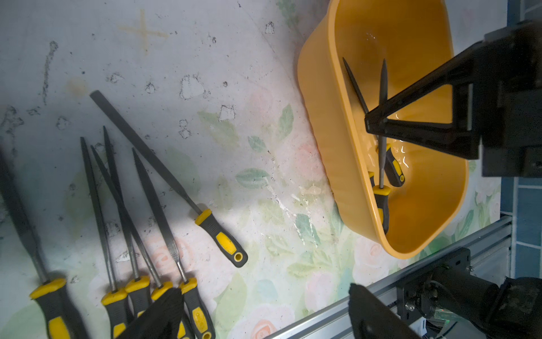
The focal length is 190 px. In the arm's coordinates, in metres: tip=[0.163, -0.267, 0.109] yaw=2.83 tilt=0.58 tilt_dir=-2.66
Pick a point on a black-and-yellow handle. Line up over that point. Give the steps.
Black-and-yellow handle: pixel (230, 247)
Going straight down, the gripper lands at: (227, 231)
Gap right in the picture ≈ 0.002 m
Gap up in the picture ≈ -0.013 m
Picture right, in the arm's axes = (cos(yaw), sin(yaw)) = (cos(2.83), sin(2.83)) = (-0.952, 0.307)
Picture up, in the arm's axes = (-sin(yaw), cos(yaw)) = (-0.307, -0.952)
Move = gap right × picture right + gap up × picture up = 0.002 × (-0.952, 0.307) + (-0.013) × (-0.307, -0.952) = (0.002, 0.013) m
New position = tip + move = (0.163, -0.267) + (0.002, 0.013) = (0.165, -0.254) m
Distance to move = √(0.002² + 0.013²) = 0.013 m
Lined up before moving (within 0.02 m)? 0.013 < 0.02, so yes
